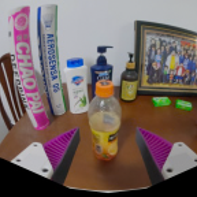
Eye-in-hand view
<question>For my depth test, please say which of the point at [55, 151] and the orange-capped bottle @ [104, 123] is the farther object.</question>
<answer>In this photo, of the point at [55, 151] and the orange-capped bottle @ [104, 123], the more distant one is the orange-capped bottle @ [104, 123].</answer>
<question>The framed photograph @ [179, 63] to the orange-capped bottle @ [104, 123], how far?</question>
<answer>The estimated distance from the orange-capped bottle @ [104, 123] to the framed photograph @ [179, 63] is 51.1 cm.</answer>
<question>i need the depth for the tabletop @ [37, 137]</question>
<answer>The tabletop @ [37, 137] appears at a camera distance of 35.3 cm.</answer>
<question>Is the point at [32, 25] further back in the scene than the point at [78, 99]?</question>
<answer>yes</answer>
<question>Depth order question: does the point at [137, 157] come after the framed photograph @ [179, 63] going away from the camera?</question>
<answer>no</answer>
